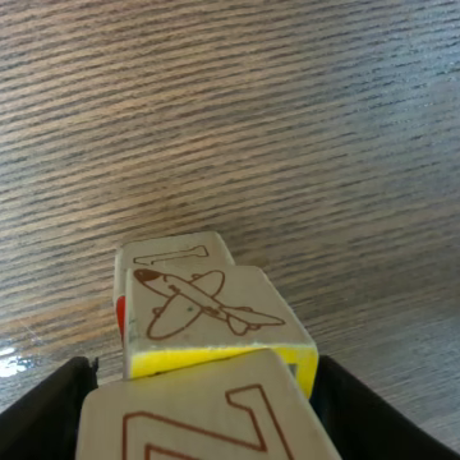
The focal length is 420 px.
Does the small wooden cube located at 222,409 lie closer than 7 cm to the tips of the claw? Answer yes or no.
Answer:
yes
